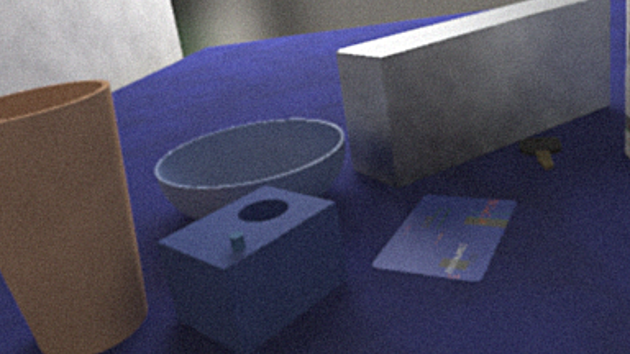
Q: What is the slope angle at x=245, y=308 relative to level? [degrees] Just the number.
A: 90
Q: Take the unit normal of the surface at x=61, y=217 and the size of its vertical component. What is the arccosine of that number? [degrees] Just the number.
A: 84
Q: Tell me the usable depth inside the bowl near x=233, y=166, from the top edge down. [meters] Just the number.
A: 0.036
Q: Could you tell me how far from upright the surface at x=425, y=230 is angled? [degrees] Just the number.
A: 90
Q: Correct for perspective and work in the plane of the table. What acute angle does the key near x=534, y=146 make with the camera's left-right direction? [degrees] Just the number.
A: 76
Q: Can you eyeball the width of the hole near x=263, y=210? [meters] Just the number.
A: 0.025
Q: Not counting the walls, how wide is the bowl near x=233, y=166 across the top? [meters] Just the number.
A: 0.122
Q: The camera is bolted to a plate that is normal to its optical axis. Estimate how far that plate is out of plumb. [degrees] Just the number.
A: 21
